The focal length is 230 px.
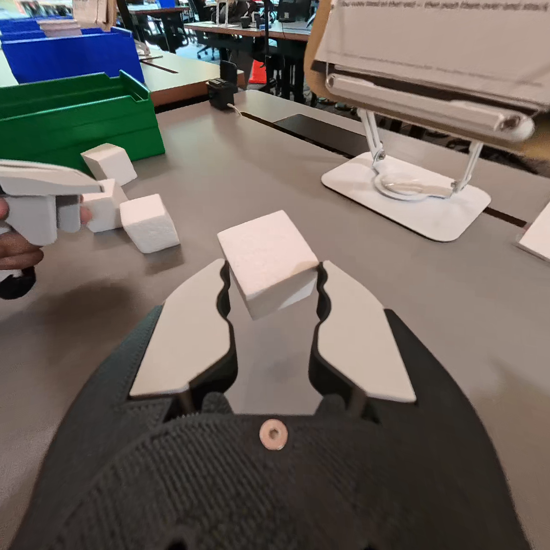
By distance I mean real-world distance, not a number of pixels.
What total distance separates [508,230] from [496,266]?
85 mm

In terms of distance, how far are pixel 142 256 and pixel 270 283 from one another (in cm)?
23.7

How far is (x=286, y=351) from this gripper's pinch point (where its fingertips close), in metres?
0.11

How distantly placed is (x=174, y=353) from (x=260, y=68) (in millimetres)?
4234

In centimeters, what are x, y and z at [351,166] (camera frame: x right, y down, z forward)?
(14.0, -19.9, 42.5)

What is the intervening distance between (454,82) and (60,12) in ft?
22.65

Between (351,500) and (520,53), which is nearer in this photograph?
(351,500)

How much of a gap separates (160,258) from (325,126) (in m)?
0.51

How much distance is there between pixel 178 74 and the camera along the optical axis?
73.9 cm

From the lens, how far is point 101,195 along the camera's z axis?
295 millimetres

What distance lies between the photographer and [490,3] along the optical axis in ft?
0.61

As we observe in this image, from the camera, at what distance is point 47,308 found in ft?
0.82

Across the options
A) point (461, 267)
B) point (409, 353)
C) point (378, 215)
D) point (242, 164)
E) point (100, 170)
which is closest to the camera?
point (409, 353)

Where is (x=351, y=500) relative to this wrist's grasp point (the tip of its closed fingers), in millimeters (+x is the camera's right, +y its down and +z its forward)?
(14, 48, -104)

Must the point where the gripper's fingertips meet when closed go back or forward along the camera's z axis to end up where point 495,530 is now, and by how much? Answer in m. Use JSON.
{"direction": "back", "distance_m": 0.104}

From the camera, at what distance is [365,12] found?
24.8 cm

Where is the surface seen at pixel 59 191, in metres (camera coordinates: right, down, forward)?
(-0.166, -0.065, 0.178)

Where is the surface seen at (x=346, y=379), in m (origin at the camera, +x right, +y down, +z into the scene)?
(0.021, 0.030, 0.066)

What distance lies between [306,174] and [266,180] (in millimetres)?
74

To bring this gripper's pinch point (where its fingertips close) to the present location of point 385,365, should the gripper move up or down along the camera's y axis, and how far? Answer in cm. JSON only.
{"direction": "down", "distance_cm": 3.5}

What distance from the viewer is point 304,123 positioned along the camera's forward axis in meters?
0.57

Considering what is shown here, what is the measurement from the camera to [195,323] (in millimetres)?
84

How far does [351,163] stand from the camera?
432 millimetres

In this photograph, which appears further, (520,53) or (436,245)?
(436,245)

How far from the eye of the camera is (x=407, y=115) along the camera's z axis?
9.58 inches

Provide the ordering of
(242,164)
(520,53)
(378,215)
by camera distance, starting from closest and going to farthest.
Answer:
(520,53), (378,215), (242,164)
